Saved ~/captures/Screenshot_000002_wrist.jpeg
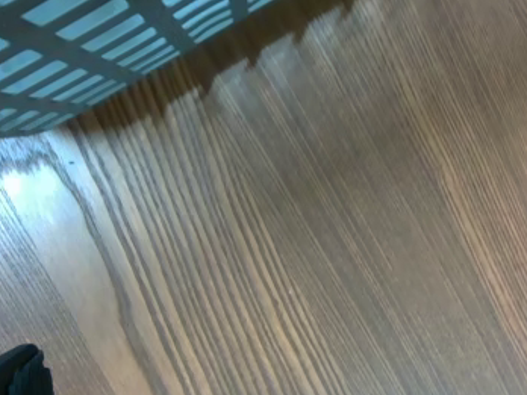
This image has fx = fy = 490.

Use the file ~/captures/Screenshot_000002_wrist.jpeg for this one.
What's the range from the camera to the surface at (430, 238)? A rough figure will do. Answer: 34 centimetres.
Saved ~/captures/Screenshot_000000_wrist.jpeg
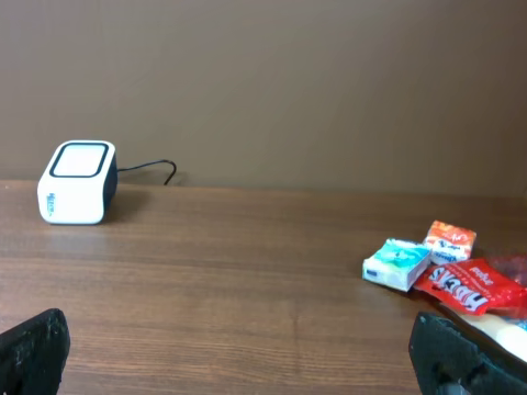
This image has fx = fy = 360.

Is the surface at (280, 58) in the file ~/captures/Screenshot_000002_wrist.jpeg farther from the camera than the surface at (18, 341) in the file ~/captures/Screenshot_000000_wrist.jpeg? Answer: Yes.
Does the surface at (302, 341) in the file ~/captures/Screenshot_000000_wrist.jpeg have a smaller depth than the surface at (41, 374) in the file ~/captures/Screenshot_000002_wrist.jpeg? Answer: No.
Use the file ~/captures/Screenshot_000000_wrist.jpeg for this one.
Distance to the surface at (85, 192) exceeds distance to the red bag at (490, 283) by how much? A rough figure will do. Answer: 12 centimetres.
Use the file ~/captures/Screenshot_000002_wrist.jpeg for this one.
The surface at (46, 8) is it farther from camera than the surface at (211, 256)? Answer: No.
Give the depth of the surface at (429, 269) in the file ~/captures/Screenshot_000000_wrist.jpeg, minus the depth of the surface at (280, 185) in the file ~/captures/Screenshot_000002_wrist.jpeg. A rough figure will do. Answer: 7 centimetres.
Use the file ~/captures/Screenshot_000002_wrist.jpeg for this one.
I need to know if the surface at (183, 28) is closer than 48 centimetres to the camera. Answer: Yes.
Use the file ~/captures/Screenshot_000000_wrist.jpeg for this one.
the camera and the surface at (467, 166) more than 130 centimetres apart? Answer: No.
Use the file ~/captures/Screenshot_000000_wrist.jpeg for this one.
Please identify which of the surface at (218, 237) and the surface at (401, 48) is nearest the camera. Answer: The surface at (218, 237).
